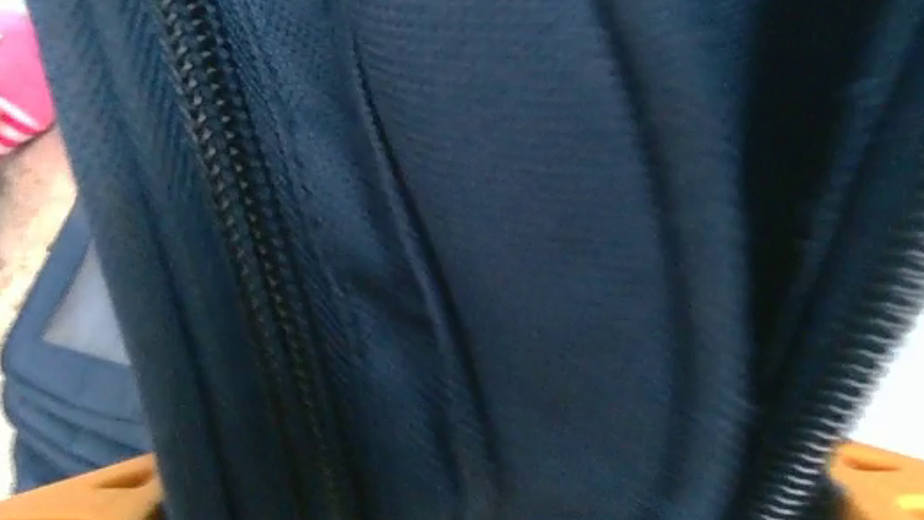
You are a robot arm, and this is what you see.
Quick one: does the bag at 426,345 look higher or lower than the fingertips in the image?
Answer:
higher
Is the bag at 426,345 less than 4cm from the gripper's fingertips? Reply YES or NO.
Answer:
YES
